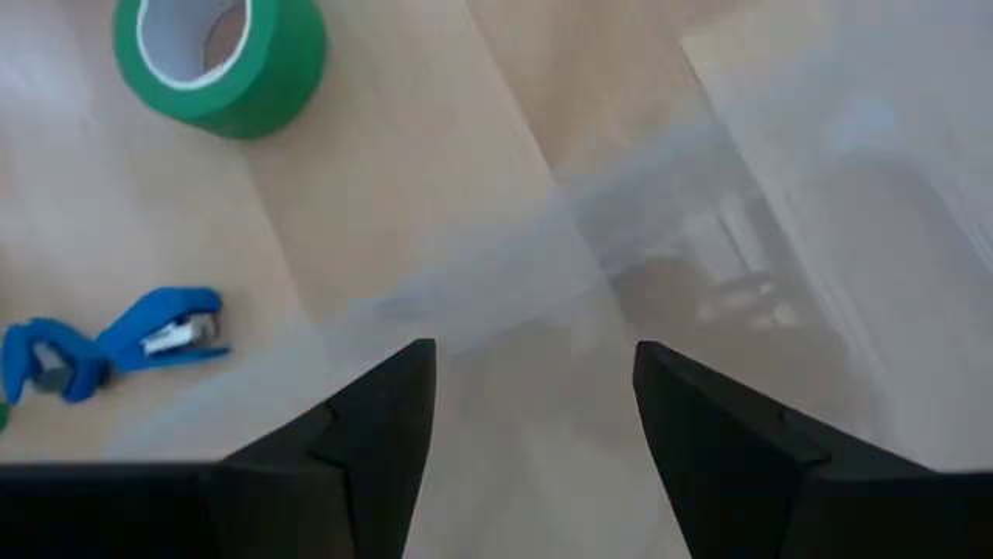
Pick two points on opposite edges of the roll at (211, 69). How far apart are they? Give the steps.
True size ≈ 6.1 cm
Edge pixels: (120, 69), (321, 69)
Apparent size = 321 - 120 = 201 px
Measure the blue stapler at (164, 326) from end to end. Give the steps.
True size ≈ 3.8 cm
Edge pixels: (99, 337), (214, 319)
Apparent size = sqrt((214 - 99)^2 + (337 - 319)^2) = 116 px
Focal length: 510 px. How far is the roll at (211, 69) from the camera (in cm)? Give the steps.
Depth = focal length * true size / apparent size = 510 * 6.1 / 201 = 15.5 cm
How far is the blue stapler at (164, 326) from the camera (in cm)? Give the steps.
Depth = focal length * true size / apparent size = 510 * 3.8 / 116 = 16.7 cm
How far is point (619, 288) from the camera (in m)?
0.146
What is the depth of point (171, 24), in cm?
15.8
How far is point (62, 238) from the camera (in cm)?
19.1
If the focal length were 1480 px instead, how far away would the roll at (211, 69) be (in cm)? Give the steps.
Depth = focal length * true size / apparent size = 1480 * 6.1 / 201 = 44.9 cm
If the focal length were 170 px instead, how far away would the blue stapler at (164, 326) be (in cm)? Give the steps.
Depth = focal length * true size / apparent size = 170 * 3.8 / 116 = 5.6 cm
